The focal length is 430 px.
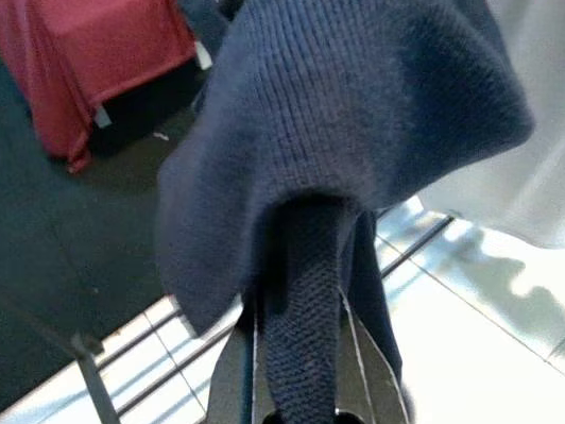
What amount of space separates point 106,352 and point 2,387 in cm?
23.3

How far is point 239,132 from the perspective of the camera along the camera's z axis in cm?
7.8

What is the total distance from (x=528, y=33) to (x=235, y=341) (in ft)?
1.871

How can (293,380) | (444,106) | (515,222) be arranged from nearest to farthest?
(293,380) < (444,106) < (515,222)

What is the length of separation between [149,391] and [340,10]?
0.907 m

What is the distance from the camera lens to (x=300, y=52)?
0.072 m

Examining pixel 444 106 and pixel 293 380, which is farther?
pixel 444 106

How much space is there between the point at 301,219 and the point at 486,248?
0.978m

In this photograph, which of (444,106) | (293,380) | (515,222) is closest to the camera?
(293,380)

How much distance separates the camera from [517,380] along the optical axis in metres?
0.755

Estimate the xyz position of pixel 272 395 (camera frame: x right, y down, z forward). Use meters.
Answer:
(-0.002, 0.028, 0.066)

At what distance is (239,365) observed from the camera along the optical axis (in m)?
0.073

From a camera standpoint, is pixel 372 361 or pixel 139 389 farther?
pixel 139 389

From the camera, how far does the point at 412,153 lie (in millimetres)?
92

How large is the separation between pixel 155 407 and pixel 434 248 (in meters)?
0.670

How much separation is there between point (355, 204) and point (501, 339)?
864 millimetres

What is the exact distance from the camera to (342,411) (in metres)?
0.064

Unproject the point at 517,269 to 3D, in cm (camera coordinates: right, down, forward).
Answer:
(47.8, 11.7, 89.6)

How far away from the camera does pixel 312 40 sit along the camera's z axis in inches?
2.83

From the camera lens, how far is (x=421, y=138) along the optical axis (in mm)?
91

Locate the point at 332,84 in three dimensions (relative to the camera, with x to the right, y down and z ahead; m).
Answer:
(0.008, -0.021, 0.072)

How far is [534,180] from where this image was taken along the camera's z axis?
2.200ft

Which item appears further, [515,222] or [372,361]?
[515,222]
